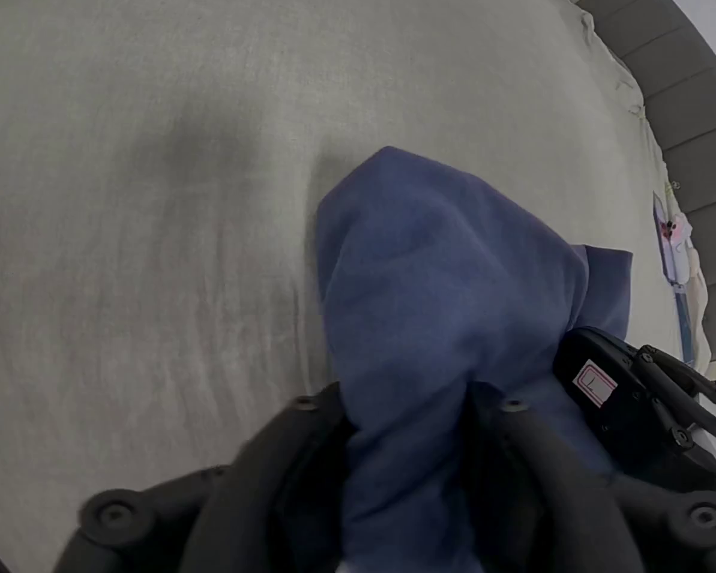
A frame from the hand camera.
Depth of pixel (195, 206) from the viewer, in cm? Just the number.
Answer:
9.7
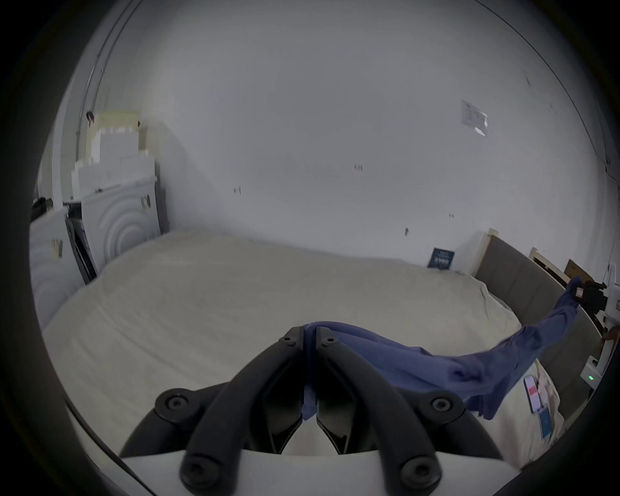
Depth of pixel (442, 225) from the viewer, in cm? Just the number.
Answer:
89.3
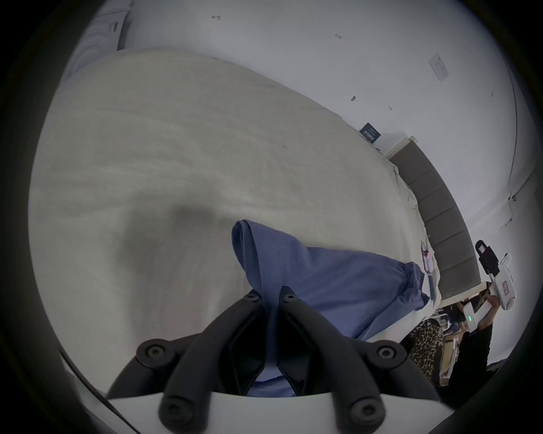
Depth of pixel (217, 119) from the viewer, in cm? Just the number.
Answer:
25.3
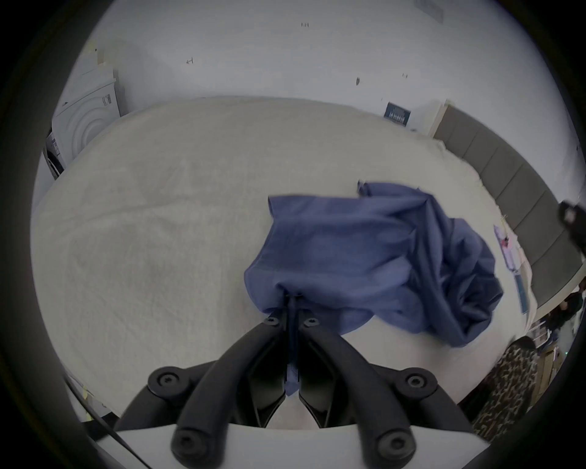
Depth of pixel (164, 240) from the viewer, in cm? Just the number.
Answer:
16.5
